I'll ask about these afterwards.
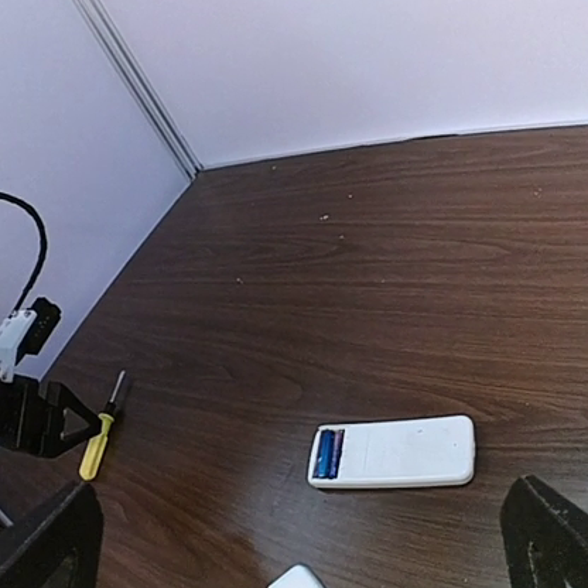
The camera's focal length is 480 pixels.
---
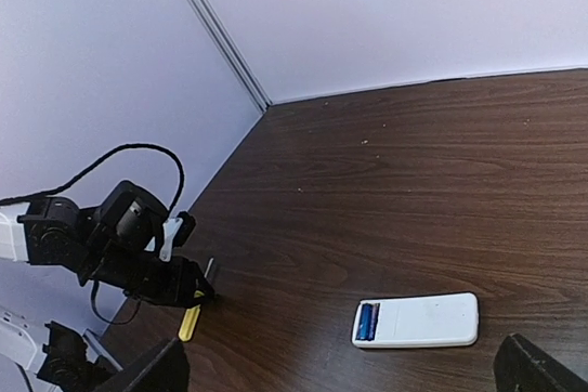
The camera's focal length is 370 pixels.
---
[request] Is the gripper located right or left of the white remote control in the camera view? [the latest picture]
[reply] left
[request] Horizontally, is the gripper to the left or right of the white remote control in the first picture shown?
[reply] left
